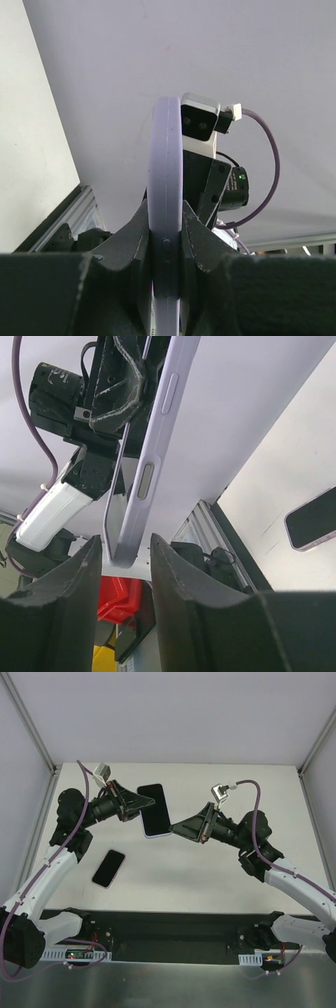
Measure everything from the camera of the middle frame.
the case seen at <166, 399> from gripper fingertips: 7.4cm
